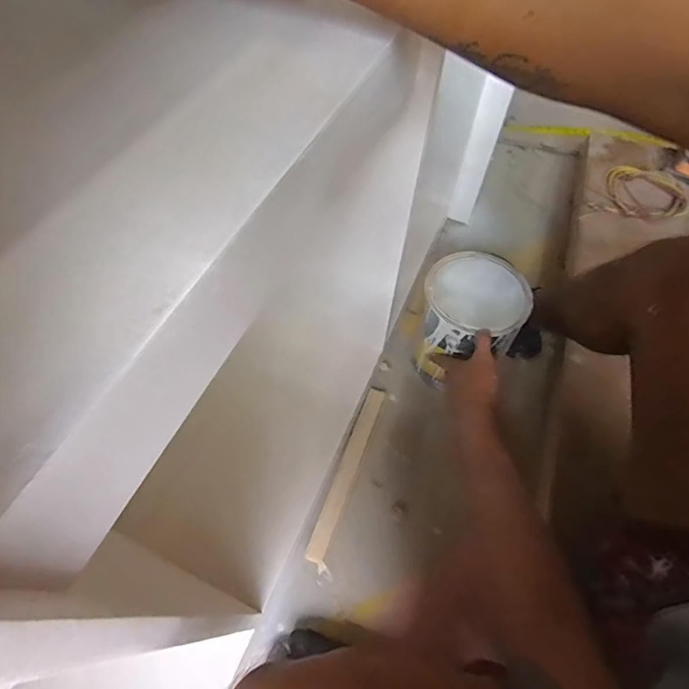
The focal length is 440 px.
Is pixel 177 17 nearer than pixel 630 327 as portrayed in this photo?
Yes

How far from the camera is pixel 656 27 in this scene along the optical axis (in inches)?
7.36

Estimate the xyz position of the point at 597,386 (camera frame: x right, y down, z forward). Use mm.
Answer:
(416, 68, 727)

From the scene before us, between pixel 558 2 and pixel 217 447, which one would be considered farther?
pixel 217 447

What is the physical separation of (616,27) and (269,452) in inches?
24.54

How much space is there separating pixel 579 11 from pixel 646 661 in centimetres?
43.4

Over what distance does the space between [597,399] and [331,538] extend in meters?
0.485

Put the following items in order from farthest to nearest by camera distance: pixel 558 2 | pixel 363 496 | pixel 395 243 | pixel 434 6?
pixel 363 496 → pixel 395 243 → pixel 434 6 → pixel 558 2

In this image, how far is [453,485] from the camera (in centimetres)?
73.3

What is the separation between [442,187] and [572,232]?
0.291m

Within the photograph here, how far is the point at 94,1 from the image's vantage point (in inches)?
12.25

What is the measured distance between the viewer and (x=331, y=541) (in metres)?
0.676

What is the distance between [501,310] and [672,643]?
55.7 centimetres

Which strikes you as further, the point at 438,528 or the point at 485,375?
the point at 438,528

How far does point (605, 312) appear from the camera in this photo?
0.491 meters

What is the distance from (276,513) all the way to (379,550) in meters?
0.168

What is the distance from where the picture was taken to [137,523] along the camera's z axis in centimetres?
59.3

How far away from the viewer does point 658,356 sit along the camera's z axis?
18.51 inches

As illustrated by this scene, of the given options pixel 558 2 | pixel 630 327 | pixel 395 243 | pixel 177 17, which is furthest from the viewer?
pixel 395 243

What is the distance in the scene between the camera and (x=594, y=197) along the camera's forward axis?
0.971 m

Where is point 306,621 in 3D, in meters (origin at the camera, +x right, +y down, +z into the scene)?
(-0.053, 0.384, 0.619)

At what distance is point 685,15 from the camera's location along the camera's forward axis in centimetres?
17.8

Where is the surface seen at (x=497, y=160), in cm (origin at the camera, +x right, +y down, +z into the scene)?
(39.4, -47.4, 112.0)
